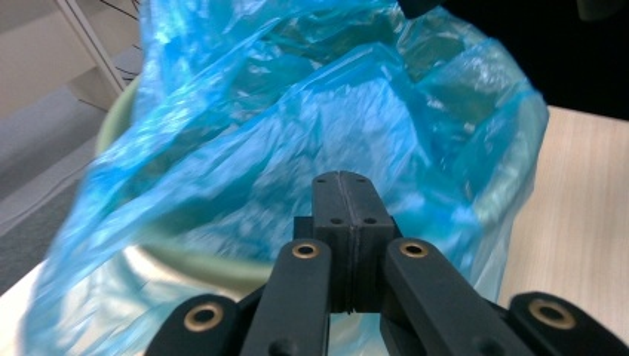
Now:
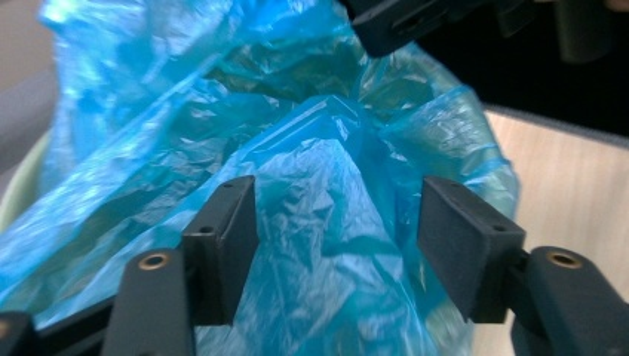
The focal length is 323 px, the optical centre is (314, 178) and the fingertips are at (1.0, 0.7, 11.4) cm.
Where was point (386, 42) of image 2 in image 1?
[421, 1]
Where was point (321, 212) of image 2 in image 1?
[373, 133]
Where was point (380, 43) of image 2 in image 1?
[416, 2]
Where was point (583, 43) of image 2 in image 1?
[597, 3]
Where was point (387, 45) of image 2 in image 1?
[423, 4]
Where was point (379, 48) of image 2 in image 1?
[415, 7]
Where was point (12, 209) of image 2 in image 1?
[116, 127]
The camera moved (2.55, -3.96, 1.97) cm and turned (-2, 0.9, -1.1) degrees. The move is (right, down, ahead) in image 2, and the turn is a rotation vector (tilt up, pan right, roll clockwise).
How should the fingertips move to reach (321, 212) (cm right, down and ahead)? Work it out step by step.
In image 1: (373, 133)
Lens distortion: small
With the camera's turn undone = (373, 133) rotated by (2, -0.9, 1.1) degrees = (369, 123)
Shift in y = 123 − 212 = -89 px
Pixels from centre = 123 − 178 = -55 px
Depth = (focal length × move down − pixels from centre × move ahead) / shift = (323 × (-3.96) − (-55) × 1.97) / (-89) = (-1279.08 − (-108.35)) / (-89) = -1170.73 / (-89) = 13.2 cm
Right of the camera = (x − centre x) × depth / focal length = (321 − 314) × 13.2 / 323 = 0.3 cm
Down from the camera = (y − centre y) × depth / focal length = (212 − 178) × 13.2 / 323 = 1.4 cm
Offset = (right, down, depth) − fingertips = (0.3, 1.4, 13.2) − (1.0, 0.7, 11.4) = (-0.7, 0.7, 1.8) cm
Between the fingers? maybe
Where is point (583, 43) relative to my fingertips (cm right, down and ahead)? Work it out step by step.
In image 1: (597, 3)
Lens distortion: small
With the camera's turn undone = (597, 3) rotated by (2, -0.9, 1.1) degrees = (597, -4)
Shift in y = -4 − 43 = -47 px
Pixels from centre = -4 − 178 = -182 px
Depth = (focal length × move down − pixels from centre × move ahead) / shift = (323 × (-3.96) − (-182) × 1.97) / (-47) = (-1279.08 − (-358.54)) / (-47) = -920.54 / (-47) = 19.6 cm
Right of the camera ≈ 16.5 cm
Down from the camera ≈ -8.3 cm
Offset = (right, down, depth) − fingertips = (16.5, -8.3, 19.6) − (1.0, 0.7, 11.4) = (15.5, -9.0, 8.2) cm
Between the fingers? no
